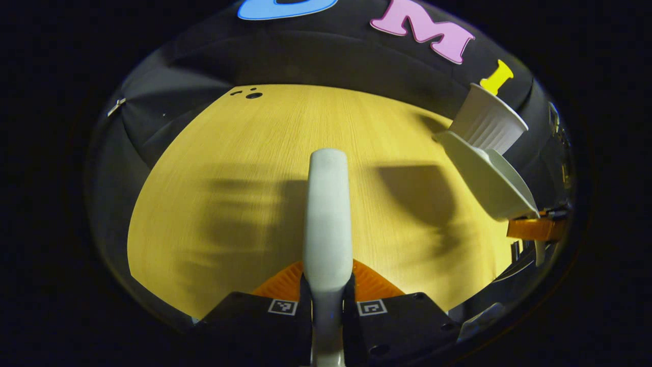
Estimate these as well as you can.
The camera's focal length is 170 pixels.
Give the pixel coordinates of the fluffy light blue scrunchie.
no fluffy light blue scrunchie in this image
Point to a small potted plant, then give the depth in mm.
can't see any small potted plant
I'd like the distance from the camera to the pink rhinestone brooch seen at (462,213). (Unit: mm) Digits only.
no pink rhinestone brooch in view
